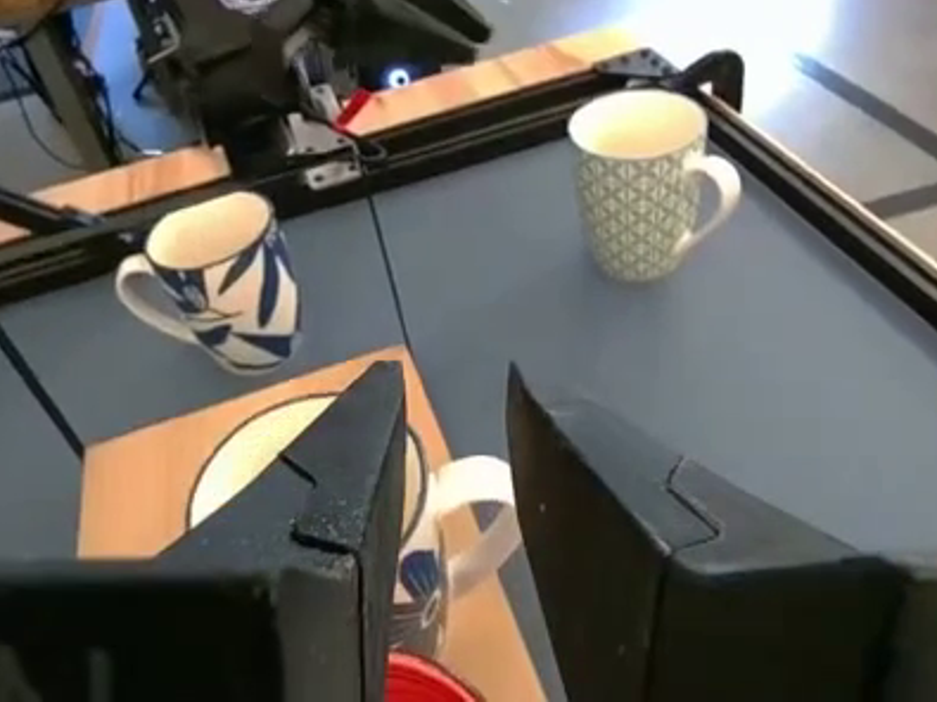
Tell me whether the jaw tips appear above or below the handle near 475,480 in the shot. In the shot, the jaw tips are above the handle near 475,480.
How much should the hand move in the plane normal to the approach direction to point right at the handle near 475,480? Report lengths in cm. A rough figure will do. Aligning the claw with the handle near 475,480 in the gripper frame takes 1 cm right and 11 cm down.
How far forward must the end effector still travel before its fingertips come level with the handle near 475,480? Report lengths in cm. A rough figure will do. Looks like 13 cm.
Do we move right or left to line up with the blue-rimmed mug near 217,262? Easy: left.
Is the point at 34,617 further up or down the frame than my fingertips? The point at 34,617 is further down in the frame.
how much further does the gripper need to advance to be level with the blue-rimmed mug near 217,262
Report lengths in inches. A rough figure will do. About 13 in, forward only.
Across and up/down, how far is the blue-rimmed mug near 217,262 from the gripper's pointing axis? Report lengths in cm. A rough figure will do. Move the gripper 12 cm left and 10 cm down.
